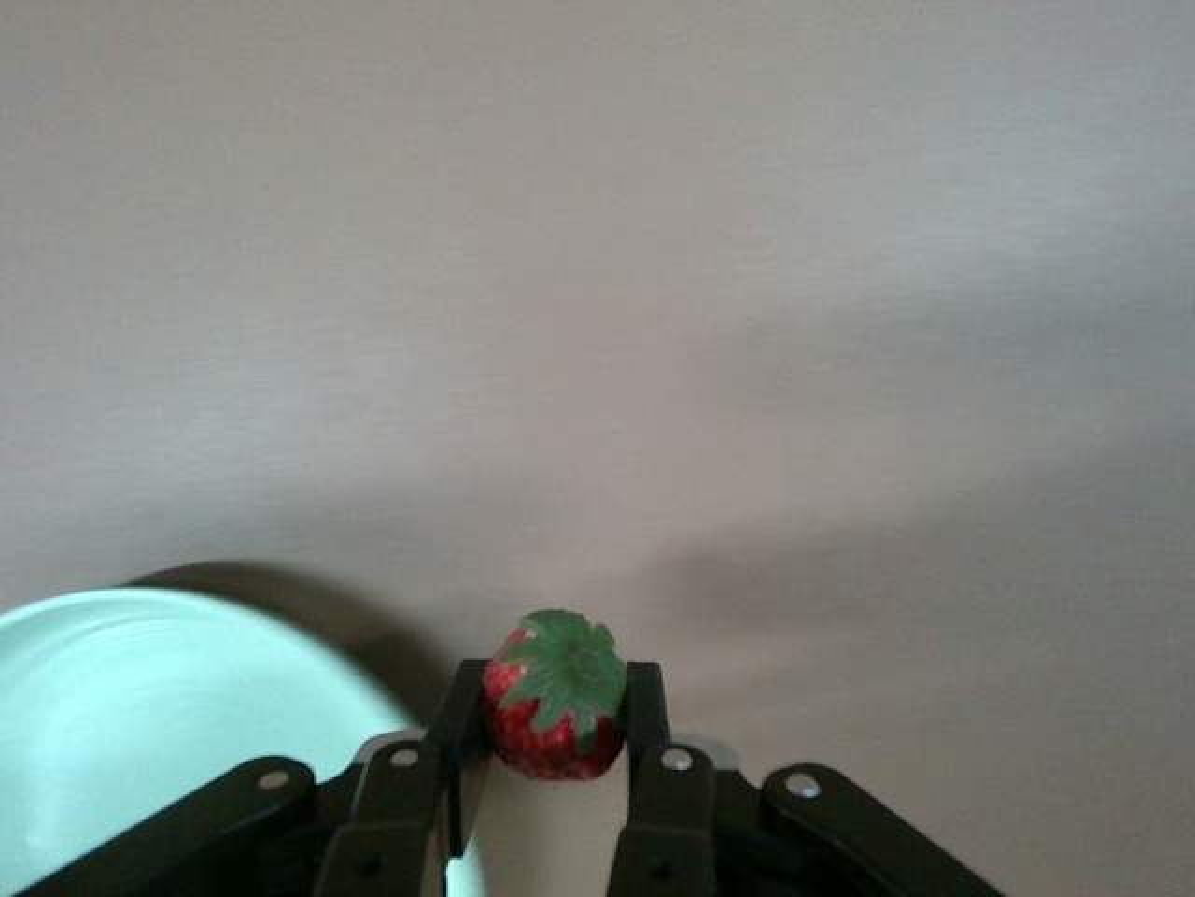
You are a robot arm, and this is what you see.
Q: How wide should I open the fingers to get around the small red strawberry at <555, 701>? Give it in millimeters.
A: Approximately 27 mm.
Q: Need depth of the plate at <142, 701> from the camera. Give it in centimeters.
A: Approximately 23.3 cm.
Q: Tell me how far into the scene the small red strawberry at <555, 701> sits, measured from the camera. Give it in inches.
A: Approximately 5.3 in.
